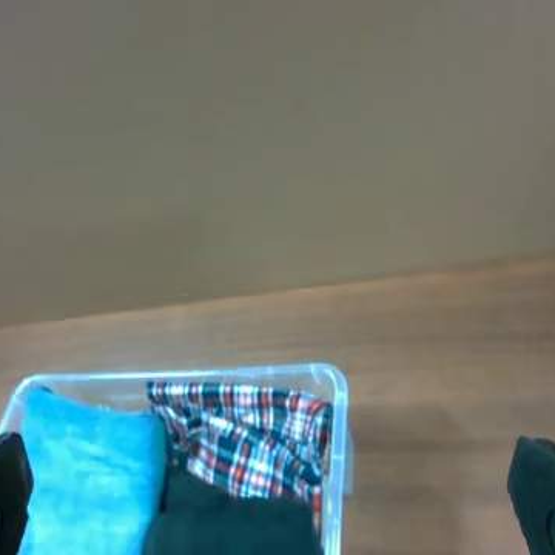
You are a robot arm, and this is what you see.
<question>Would you mind estimating how wide the plaid cloth at (247, 430) is in mm? Roughly is fine.</question>
<answer>about 100 mm</answer>
<question>Estimate the true distance between the blue cloth at (96, 447) and the plaid cloth at (247, 430). [mm] Roughly is fine.</question>
<answer>about 157 mm</answer>
<question>I want to know how far the black garment at (210, 523) is from the container at (113, 390). [mm] Roughly is fine.</question>
<answer>about 208 mm</answer>
<question>What's the camera depth reading for the plaid cloth at (247, 430) in mm? Roughly is fine.</question>
<answer>about 462 mm</answer>
